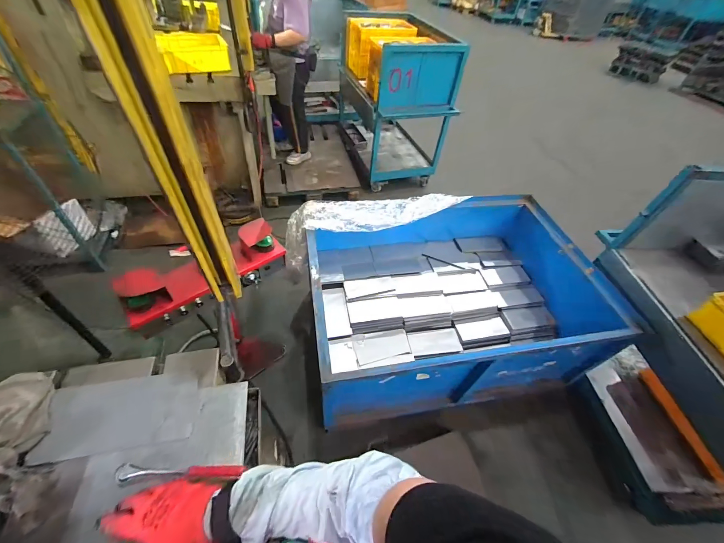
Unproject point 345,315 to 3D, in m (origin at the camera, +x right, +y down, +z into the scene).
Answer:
(-0.084, 0.218, 1.520)

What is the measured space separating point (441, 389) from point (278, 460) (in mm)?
821

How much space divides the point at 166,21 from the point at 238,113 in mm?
751

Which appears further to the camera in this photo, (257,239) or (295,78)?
(295,78)

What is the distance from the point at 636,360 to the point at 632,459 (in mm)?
680

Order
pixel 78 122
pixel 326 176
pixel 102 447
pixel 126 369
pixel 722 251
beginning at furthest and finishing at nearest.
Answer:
1. pixel 326 176
2. pixel 78 122
3. pixel 722 251
4. pixel 126 369
5. pixel 102 447

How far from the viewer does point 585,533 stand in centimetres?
132.7

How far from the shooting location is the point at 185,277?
1.087m

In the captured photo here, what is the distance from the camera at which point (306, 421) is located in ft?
5.136

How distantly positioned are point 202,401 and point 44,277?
190.4 cm

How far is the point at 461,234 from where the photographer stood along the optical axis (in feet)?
6.124

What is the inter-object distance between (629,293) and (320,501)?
1.545 meters

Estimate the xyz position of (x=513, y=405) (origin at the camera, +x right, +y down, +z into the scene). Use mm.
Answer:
(758, 668, 1526)

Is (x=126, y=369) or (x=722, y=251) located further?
(x=722, y=251)

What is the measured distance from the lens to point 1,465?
480mm

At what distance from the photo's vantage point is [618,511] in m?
1.389

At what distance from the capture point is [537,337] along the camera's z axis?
166.8 cm

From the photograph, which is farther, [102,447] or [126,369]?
[126,369]

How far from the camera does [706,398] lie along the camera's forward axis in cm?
110.1

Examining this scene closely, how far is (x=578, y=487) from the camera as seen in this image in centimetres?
140.9

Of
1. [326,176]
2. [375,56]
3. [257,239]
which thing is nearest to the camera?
[257,239]

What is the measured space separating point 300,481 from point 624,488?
178.6cm

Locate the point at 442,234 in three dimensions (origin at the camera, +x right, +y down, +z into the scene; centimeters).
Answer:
(49.3, -22.3, 186.2)
